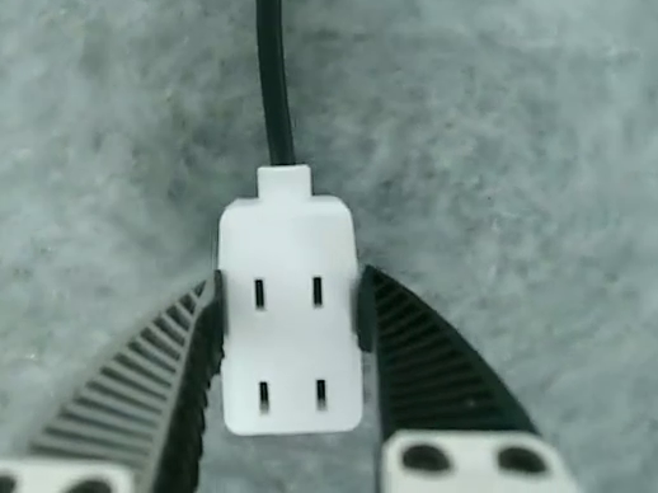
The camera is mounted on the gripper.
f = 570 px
Verify: width of the white connector near x=287, y=248 > 4 cm?
Options: No | Yes
Answer: No
How long do you think the white connector near x=287, y=248 is?
Options: 24.5 cm | 11.6 cm | 51.9 cm | 5.5 cm
Answer: 5.5 cm
